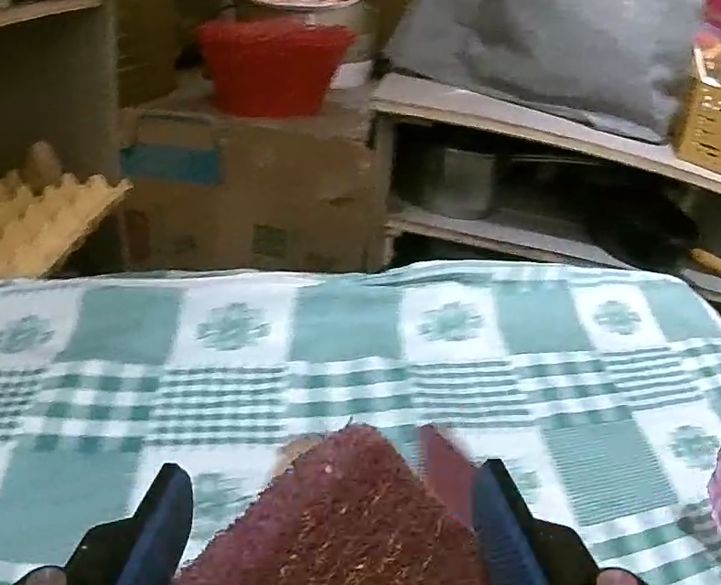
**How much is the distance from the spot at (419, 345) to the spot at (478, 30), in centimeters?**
I get 67 cm.

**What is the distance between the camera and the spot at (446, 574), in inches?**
Roughly 4 in from the viewpoint.

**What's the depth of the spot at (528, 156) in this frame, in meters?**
Close to 0.92 m.

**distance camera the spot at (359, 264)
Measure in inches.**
Depth: 29 in.

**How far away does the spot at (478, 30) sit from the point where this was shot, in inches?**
Roughly 33 in from the viewpoint.

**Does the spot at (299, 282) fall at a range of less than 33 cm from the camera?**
no

